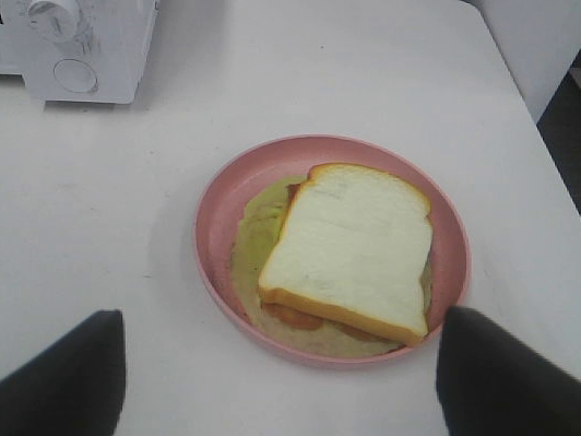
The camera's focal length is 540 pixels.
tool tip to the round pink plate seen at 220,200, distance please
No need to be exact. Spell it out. Three hundred twenty-six millimetres
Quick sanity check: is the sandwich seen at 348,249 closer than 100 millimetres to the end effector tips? No
